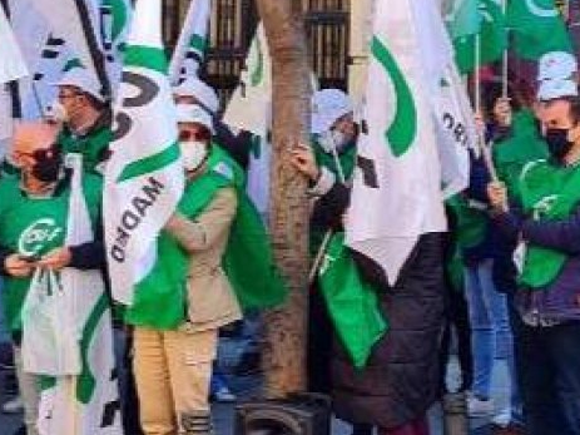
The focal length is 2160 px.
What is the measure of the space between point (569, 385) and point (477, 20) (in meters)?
2.64

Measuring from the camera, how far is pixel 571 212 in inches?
332

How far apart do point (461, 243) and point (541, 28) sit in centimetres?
153

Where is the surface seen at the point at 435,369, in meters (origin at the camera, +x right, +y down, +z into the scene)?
(0.59, 0.61, 8.73)

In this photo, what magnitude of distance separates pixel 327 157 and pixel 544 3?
1531 millimetres

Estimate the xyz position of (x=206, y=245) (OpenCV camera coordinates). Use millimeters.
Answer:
(-327, 107, 8434)

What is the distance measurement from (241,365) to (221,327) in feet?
12.3

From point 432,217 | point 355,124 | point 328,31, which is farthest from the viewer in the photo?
point 328,31

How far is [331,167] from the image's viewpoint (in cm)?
957

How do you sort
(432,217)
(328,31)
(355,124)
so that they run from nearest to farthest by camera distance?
1. (432,217)
2. (355,124)
3. (328,31)

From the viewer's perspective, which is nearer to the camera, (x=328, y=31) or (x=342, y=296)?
(x=342, y=296)

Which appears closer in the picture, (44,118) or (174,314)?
(174,314)

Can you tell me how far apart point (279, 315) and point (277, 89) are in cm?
94

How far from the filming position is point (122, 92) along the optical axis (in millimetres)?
8199

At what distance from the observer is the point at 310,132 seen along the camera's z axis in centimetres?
909

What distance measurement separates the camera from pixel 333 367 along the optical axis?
8754mm

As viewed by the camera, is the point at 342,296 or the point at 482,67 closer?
the point at 342,296

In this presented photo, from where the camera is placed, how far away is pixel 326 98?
1135cm

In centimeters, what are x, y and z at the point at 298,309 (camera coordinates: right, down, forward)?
(4, 38, 898)

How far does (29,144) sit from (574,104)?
85.8 inches

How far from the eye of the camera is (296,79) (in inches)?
355

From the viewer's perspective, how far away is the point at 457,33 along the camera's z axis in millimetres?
10802

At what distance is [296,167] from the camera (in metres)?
8.88
